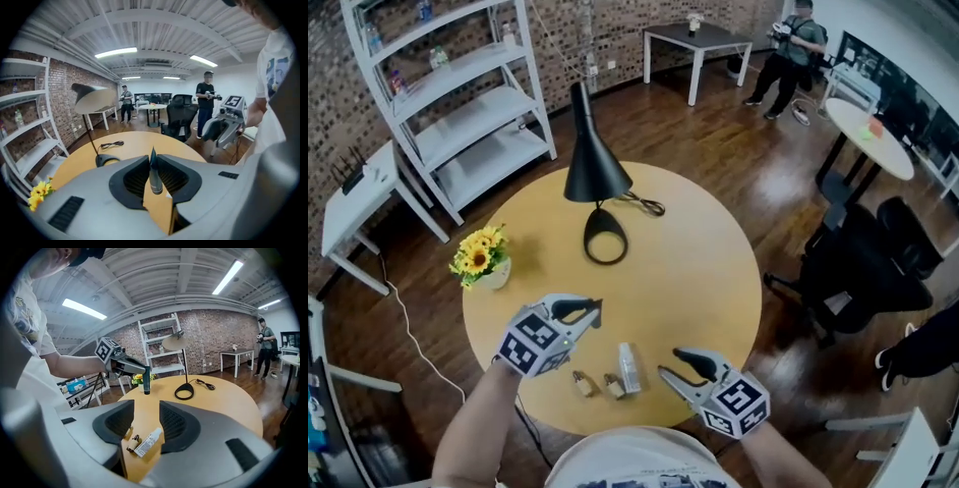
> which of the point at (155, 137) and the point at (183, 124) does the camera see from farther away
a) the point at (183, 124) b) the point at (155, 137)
a)
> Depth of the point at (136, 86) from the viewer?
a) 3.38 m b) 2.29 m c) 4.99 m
c)
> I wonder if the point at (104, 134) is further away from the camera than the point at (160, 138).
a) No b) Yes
b)
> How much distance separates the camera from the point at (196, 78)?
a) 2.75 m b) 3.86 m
b)
